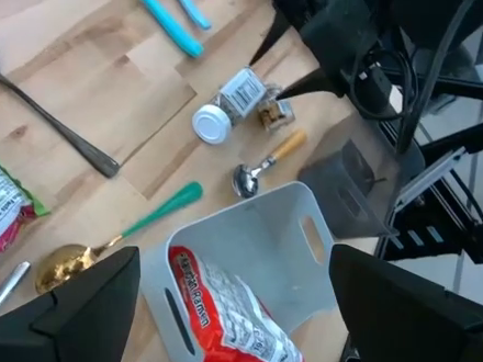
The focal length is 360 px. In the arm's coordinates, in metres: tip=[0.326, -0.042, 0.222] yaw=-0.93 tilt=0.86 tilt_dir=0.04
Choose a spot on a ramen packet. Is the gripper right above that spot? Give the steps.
Ramen packet: pixel (234, 326)
Spot straight below the gripper: (64, 295)
Offset right in the picture: about 0.098 m
Offset up in the picture: about -0.023 m
Picture right, in the arm's axes = (cos(yaw), sin(yaw)) = (cos(-0.93), sin(-0.93)) = (0.598, -0.802)
Picture up, in the arm's axes = (-sin(yaw), cos(yaw)) = (0.802, 0.598)
Move = offset right * picture right + offset up * picture up = 0.098 * (0.598, -0.802) + (-0.023) * (0.802, 0.598) = (0.040, -0.092) m
New position = tip + move = (0.326, -0.042) + (0.040, -0.092) = (0.366, -0.134) m
Length of the move = sqrt(0.040^2 + (-0.092)^2) = 0.100 m
Lined up (within 0.02 m)? 0.100 >= 0.02, so no
